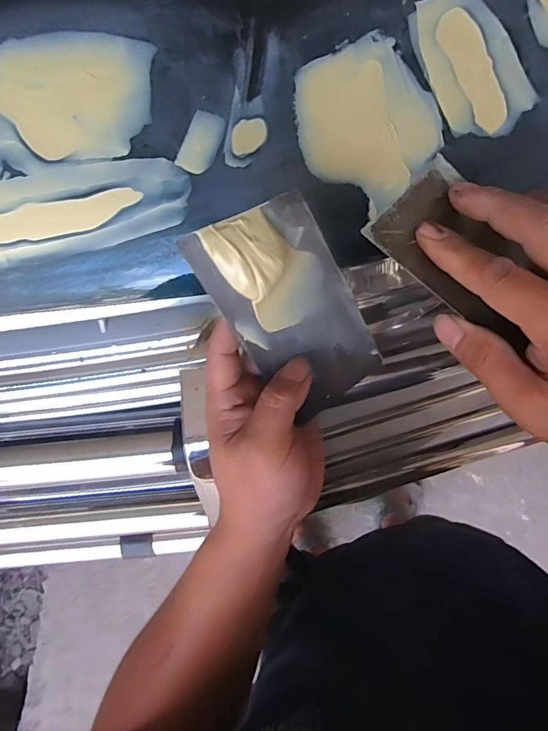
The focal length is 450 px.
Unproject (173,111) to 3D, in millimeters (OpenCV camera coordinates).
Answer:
(-72, -182, 312)

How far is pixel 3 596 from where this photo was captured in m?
1.524

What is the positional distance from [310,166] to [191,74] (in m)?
0.108

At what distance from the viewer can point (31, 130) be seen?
1.027 feet

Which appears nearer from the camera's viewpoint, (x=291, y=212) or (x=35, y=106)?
(x=291, y=212)

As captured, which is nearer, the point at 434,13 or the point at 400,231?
the point at 400,231

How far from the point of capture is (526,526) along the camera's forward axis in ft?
4.535

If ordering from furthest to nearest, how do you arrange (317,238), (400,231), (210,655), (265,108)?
(265,108)
(210,655)
(317,238)
(400,231)

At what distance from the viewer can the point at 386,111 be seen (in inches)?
12.45

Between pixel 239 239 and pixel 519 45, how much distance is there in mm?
288

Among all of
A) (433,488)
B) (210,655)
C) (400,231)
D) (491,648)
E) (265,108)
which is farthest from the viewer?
(433,488)

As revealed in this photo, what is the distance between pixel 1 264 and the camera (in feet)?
1.068

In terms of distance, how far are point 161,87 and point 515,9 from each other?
0.915 ft

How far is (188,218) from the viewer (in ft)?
1.044

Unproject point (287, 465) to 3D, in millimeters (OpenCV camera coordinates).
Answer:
(8, 54, 248)

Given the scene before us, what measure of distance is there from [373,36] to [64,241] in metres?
0.273

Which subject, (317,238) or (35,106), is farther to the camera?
(35,106)

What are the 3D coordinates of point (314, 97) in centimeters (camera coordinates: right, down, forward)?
(2.9, -19.5, 31.5)

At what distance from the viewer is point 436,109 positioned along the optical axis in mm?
319

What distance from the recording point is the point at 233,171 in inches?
12.34

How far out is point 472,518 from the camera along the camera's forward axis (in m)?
1.381

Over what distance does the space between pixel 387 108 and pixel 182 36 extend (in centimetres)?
15.8

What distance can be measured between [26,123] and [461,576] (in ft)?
1.856
